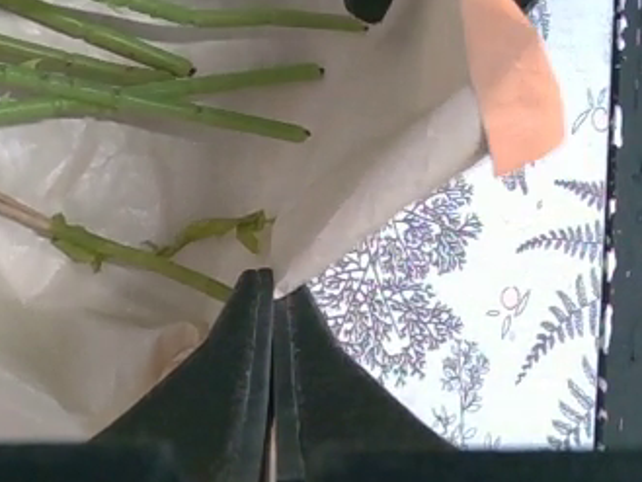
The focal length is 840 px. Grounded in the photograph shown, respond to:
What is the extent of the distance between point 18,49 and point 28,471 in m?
0.20

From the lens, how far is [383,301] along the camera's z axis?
0.857ft

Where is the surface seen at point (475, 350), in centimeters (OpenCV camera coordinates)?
(4.9, 3.5, 27.5)

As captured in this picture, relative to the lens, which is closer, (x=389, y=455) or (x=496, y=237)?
(x=389, y=455)

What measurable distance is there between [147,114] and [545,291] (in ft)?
0.48

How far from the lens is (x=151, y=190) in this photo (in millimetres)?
231

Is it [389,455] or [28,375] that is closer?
[389,455]

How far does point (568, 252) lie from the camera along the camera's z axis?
29.0cm

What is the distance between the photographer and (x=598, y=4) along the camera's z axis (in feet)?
0.97

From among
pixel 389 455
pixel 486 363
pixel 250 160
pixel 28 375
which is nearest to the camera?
pixel 389 455

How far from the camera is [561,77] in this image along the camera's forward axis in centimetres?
29.0

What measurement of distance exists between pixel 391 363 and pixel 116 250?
0.09 meters

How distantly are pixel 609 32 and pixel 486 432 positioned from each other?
0.15 meters

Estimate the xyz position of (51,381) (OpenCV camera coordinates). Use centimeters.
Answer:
(-7.1, 3.7, 22.0)

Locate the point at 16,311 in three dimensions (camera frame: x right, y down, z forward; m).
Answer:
(-0.079, 0.018, 0.216)

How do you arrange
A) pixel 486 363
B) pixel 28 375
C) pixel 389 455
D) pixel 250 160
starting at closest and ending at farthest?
pixel 389 455 → pixel 28 375 → pixel 250 160 → pixel 486 363

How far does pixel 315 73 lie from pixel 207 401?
0.17m

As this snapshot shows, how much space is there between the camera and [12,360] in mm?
216

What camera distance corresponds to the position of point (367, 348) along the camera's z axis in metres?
0.26

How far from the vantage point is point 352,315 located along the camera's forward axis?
257 mm

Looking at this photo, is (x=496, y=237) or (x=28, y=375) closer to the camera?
(x=28, y=375)

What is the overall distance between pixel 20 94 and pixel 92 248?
45mm

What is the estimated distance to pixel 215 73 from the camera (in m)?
0.24
